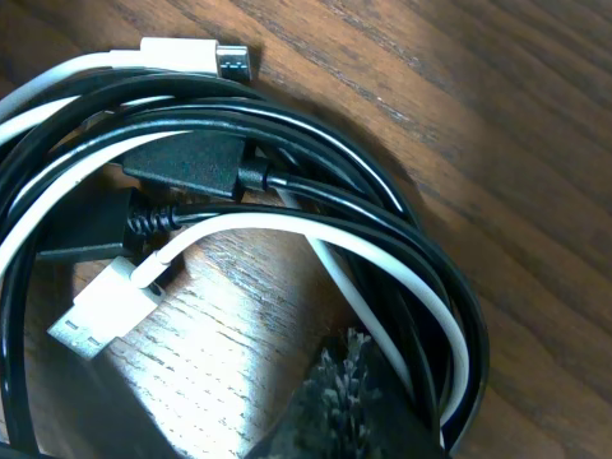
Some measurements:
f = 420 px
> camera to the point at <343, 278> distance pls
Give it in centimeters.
About 9.1 centimetres.
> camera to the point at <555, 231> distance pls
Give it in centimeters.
About 9.3 centimetres.
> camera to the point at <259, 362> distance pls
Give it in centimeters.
About 10.0 centimetres.
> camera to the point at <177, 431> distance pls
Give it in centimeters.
About 10.2 centimetres.
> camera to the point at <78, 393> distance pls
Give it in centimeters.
About 10.4 centimetres.
